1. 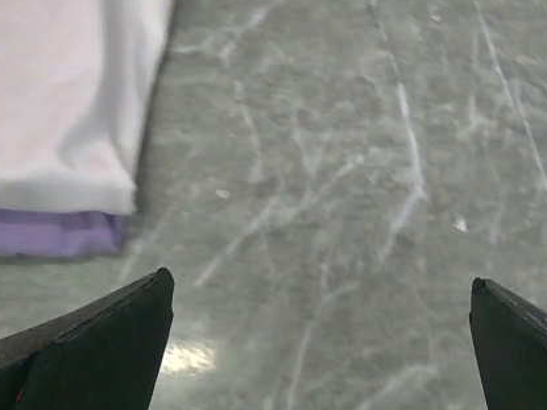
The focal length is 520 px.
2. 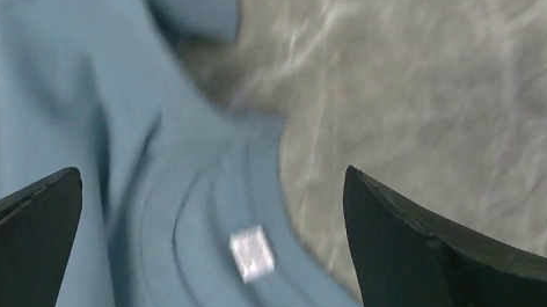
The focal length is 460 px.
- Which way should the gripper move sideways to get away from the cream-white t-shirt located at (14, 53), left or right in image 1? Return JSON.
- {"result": "right"}
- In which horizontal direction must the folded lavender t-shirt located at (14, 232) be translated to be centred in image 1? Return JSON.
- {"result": "right"}
